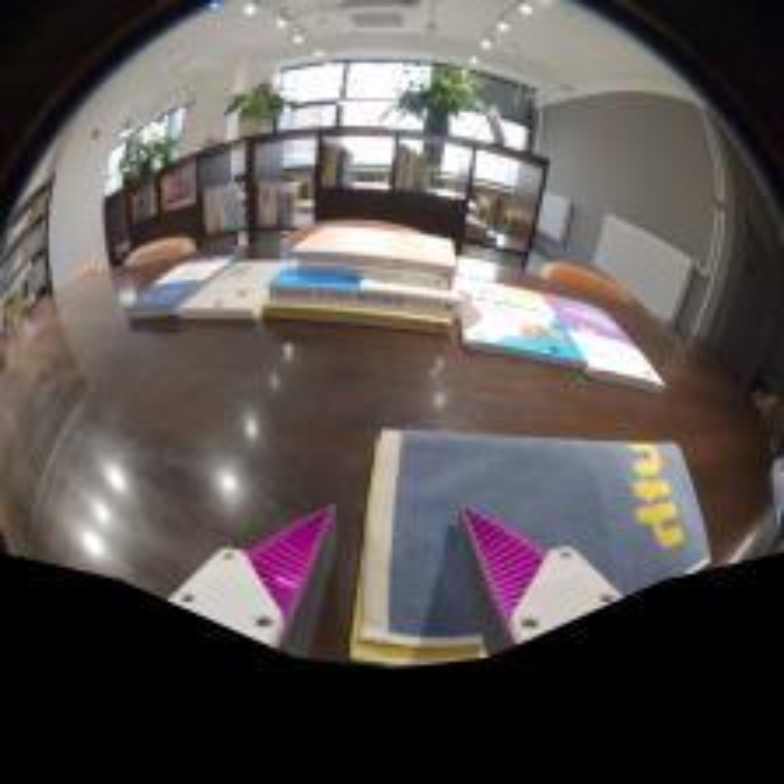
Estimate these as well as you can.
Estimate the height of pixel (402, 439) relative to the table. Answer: Its height is 18 millimeters.
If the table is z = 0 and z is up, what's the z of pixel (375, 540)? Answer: It's 17 millimeters up.
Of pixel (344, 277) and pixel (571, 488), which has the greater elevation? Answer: Pixel (344, 277) is higher.
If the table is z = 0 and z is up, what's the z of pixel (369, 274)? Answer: Its height is 55 millimeters.
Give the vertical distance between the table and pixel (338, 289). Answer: Its height is 43 millimeters.
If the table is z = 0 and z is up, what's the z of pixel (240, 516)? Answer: Its height is 0 millimeters.
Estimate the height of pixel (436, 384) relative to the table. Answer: Its height is 0 millimeters.
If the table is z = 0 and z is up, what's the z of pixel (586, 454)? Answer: It's 19 millimeters up.
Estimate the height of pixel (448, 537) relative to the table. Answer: Its height is 18 millimeters.
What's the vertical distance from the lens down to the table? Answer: It's 206 millimeters up.
